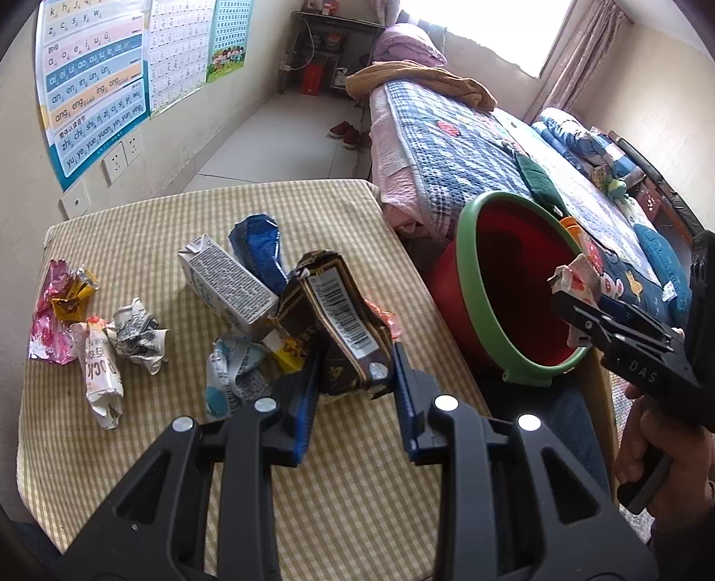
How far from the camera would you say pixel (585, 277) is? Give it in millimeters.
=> Maybe 168 mm.
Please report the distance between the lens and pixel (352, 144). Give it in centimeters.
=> 139.9 cm, roughly.
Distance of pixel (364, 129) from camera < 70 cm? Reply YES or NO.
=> NO
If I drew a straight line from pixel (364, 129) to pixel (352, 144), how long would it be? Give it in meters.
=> Around 0.200 m.
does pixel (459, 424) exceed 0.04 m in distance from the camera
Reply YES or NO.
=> YES
